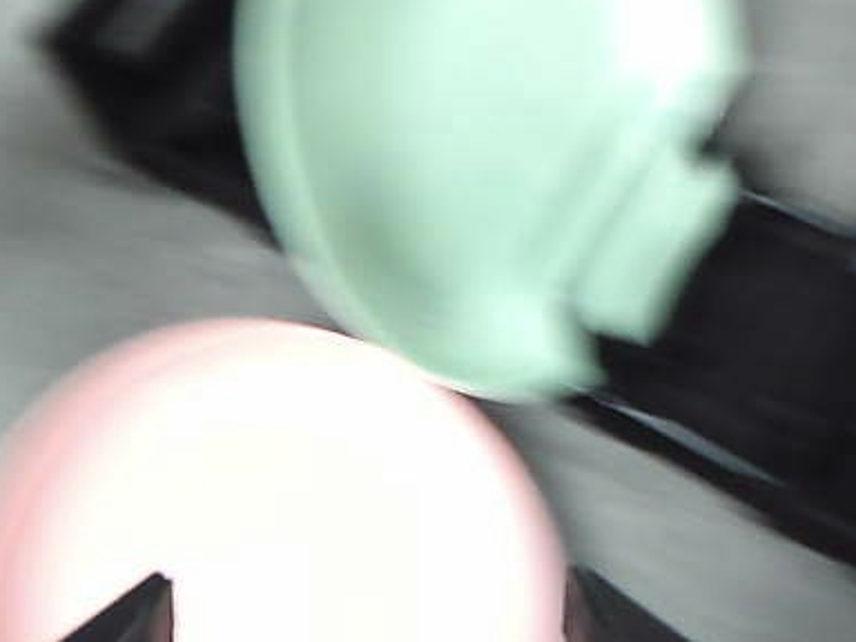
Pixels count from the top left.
The left/right gap between the gripper fingers and the green plate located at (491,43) measures 4.5 cm right.
The gripper's remaining advance to be level with the green plate is 26.6 cm.
Relative to where the jaws point in the wrist view, the green plate is 4.9 cm up.
